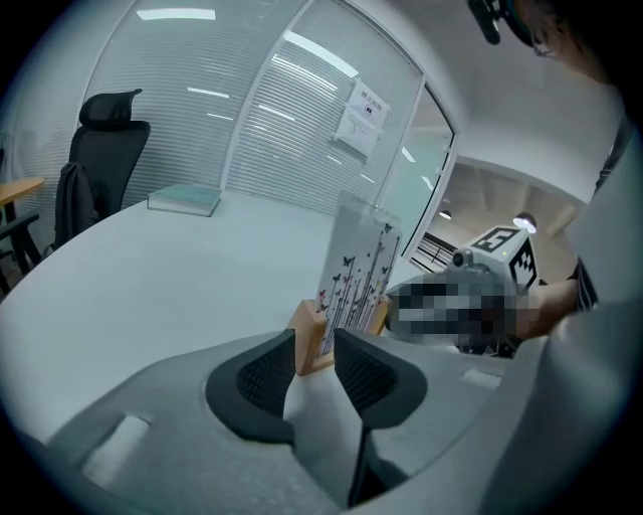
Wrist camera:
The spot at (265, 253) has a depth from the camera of 27.8 centimeters.
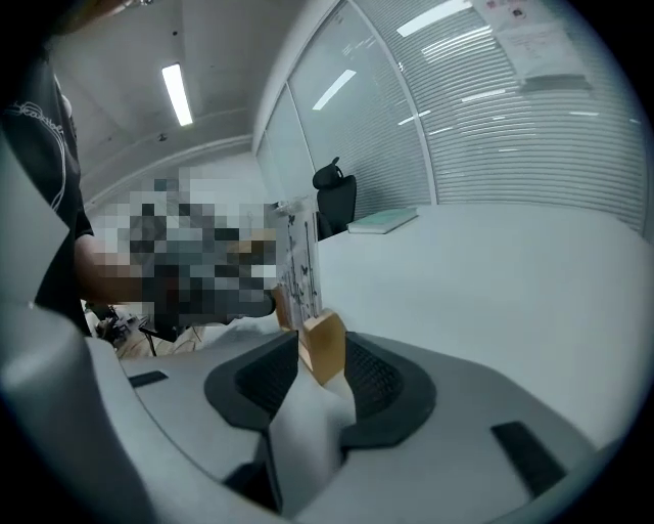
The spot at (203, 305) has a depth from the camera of 12.9 centimeters.
